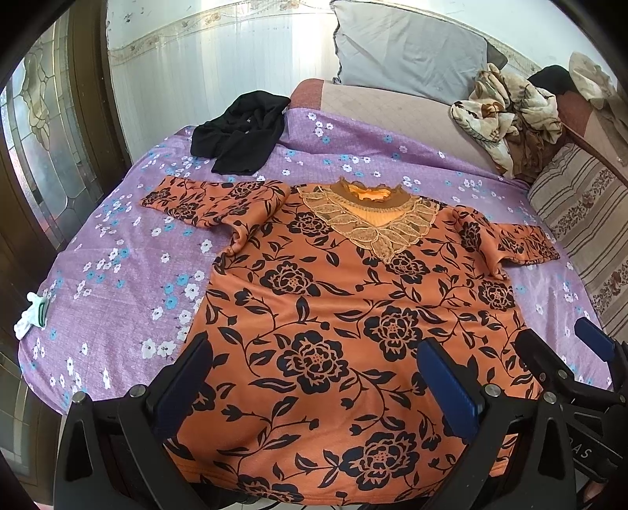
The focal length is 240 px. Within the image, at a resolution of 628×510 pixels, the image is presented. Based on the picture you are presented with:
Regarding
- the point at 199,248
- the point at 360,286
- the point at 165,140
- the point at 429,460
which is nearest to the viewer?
the point at 429,460

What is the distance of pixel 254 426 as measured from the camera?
0.625ft

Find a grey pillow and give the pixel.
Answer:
(408, 51)

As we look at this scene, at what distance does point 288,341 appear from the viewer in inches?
9.97

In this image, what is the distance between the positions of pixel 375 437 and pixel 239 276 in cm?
25.4

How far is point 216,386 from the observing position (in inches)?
8.37

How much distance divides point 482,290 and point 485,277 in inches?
1.64

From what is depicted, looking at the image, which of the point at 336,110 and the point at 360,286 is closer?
the point at 360,286

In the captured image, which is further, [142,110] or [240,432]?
[142,110]

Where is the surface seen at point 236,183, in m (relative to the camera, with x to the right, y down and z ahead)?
(-0.163, -0.182, 0.467)

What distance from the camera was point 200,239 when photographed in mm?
369

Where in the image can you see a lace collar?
(384,241)

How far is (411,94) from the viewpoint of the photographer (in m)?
0.59

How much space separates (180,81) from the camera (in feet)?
2.21

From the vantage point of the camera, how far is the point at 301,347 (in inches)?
9.75

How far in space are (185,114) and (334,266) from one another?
1.01m

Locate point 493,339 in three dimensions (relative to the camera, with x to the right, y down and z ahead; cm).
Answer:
(24.6, 9.5, 24.9)

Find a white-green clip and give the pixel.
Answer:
(33, 314)

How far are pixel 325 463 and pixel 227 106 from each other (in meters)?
1.10

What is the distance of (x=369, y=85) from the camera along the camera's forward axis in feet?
1.93

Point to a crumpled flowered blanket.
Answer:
(506, 118)

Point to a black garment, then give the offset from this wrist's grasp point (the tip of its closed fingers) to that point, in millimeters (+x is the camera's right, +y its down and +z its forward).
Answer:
[240,133], offset (-189, -386, 401)

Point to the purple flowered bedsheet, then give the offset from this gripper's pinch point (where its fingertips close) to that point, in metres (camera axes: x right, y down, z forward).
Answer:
[118,275], offset (-0.327, -0.025, 0.176)
